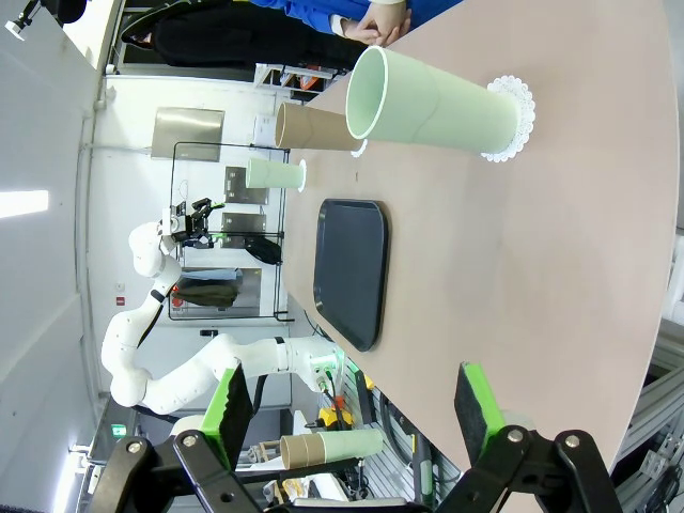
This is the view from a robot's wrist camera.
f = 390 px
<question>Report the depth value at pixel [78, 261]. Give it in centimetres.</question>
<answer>352.4</answer>
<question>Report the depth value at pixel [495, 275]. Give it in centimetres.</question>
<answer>39.1</answer>
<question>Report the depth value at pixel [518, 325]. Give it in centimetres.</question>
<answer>35.7</answer>
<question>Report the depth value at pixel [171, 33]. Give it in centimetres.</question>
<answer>191.9</answer>
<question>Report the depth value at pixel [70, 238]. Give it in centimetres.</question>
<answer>328.9</answer>
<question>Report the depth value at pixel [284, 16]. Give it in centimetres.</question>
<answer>200.5</answer>
